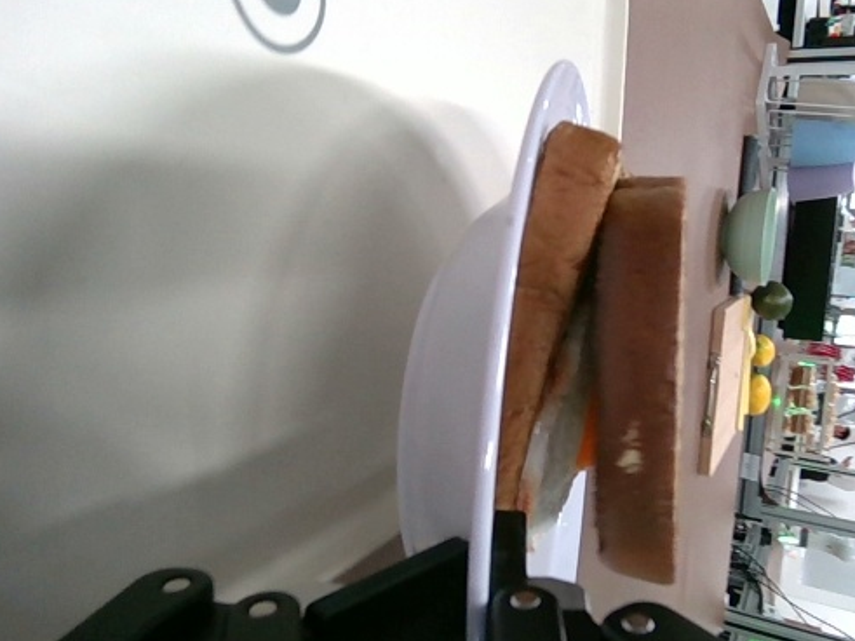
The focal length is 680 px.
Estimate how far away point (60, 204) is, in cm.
13.5
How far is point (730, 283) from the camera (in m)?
1.019
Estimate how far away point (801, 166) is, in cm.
113.2
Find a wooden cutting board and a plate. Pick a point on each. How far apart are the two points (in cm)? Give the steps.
Wooden cutting board: pixel (732, 349), depth ≈ 100.0 cm
Plate: pixel (460, 337), depth ≈ 16.3 cm
Difference across the image ≈ 32.4 cm
Depth difference = 100.0 - 16.3 = 83.7 cm
Distance = sqrt(difference across the image^2 + depth difference^2) = sqrt(32.4^2 + 83.7^2) = 89.8 cm
